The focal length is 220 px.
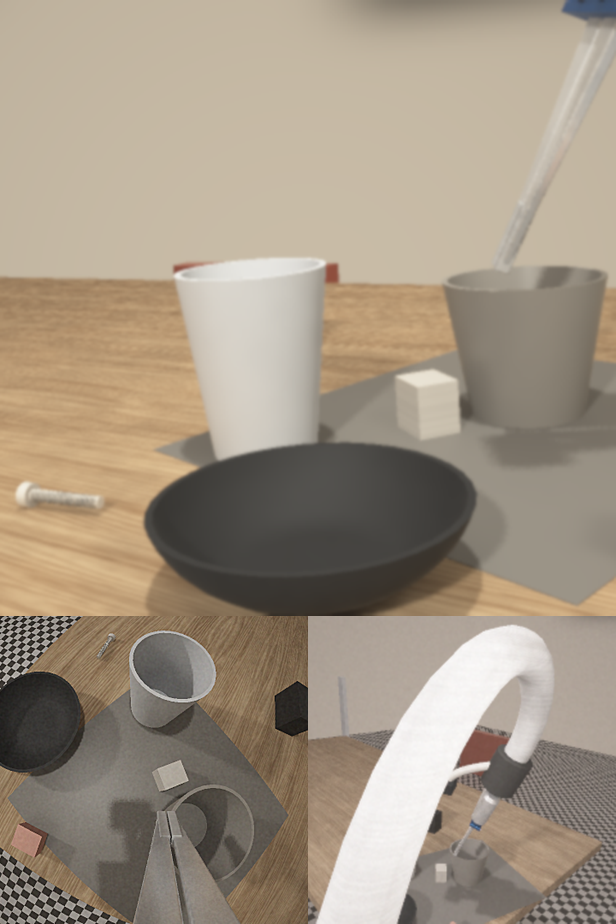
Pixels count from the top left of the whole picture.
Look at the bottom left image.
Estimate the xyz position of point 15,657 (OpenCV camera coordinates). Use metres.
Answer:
(-0.783, -0.644, 0.948)

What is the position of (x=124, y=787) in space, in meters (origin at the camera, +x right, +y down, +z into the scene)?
(-0.033, 0.020, 0.244)

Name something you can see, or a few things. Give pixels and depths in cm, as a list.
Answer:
- block (170, 776): 22.6 cm
- bowl (31, 721): 22.7 cm
- cup (216, 827): 23.6 cm
- bolt (106, 644): 25.7 cm

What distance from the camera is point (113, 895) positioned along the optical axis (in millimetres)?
222

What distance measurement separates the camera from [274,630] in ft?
1.150

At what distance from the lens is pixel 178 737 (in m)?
0.265

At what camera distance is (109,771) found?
243 mm

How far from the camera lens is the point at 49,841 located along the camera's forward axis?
217 millimetres

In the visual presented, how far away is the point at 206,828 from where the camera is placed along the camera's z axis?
25.2 centimetres

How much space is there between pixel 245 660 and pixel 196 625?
0.101 metres

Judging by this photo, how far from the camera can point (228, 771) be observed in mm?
273

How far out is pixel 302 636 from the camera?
14.80 inches

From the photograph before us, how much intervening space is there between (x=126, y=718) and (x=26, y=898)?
1.053 m

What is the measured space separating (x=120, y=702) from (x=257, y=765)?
0.670 ft

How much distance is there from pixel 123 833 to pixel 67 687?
176mm
